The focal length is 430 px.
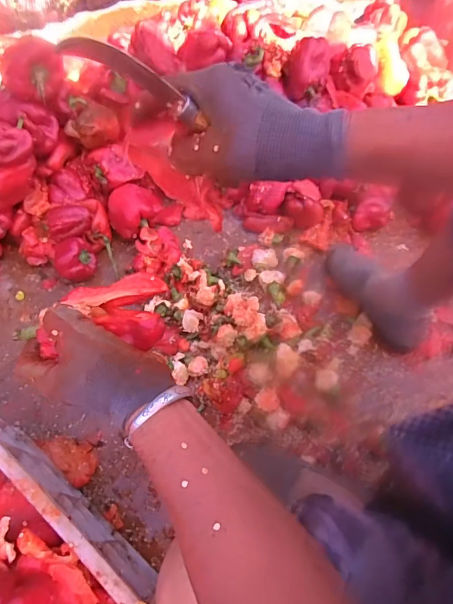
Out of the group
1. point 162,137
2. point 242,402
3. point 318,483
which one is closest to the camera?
point 162,137

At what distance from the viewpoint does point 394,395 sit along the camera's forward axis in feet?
2.607

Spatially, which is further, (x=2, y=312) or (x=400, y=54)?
(x=400, y=54)

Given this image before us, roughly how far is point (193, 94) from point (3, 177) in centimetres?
59.5

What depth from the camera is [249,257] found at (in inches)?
36.73

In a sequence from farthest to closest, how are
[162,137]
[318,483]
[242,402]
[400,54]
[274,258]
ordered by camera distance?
[400,54]
[274,258]
[242,402]
[318,483]
[162,137]

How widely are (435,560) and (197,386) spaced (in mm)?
508

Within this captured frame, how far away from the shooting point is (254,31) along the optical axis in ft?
3.146

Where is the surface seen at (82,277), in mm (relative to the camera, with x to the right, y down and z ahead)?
(-292, -46, 864)

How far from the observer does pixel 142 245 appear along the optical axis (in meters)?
0.892

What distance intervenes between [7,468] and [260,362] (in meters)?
0.460

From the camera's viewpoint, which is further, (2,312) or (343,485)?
(2,312)

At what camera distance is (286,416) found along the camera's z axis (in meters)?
0.752

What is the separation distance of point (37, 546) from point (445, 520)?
0.384 m

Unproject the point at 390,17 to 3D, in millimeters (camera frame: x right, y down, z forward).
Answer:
(414, -721, 1243)

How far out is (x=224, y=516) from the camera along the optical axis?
10.02 inches

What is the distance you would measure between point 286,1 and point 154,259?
984mm

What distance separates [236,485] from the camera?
0.276m

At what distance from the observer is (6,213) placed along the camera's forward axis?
0.831m

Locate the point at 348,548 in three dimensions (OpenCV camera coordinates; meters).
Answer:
(0.091, 0.187, 0.319)

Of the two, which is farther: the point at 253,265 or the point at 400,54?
the point at 400,54

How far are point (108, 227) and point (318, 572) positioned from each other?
0.771 m

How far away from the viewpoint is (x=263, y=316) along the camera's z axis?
0.837m
